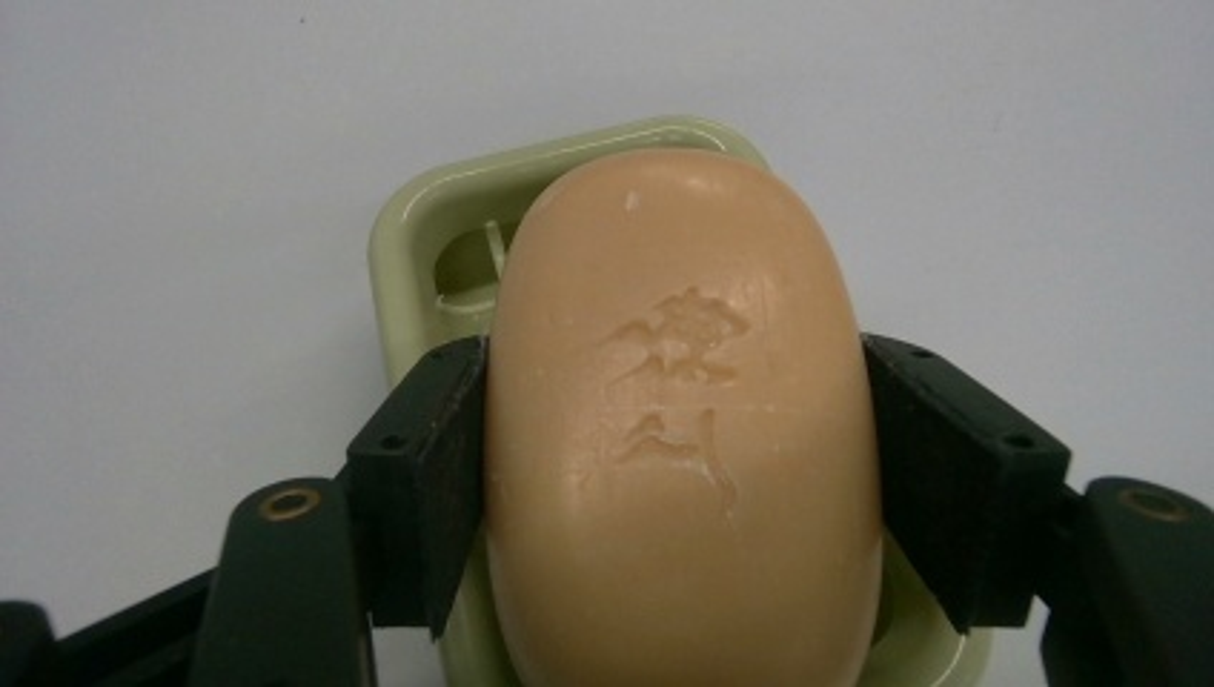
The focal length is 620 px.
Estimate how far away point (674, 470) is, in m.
0.07
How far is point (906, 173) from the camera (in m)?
0.17
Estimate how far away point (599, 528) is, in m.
0.07
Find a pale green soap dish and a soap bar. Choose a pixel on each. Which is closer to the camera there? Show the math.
Pale green soap dish: pixel (448, 218), depth ≈ 13.1 cm
Soap bar: pixel (685, 499), depth ≈ 7.2 cm
Compare the depths: 7.2 < 13.1
Answer: soap bar
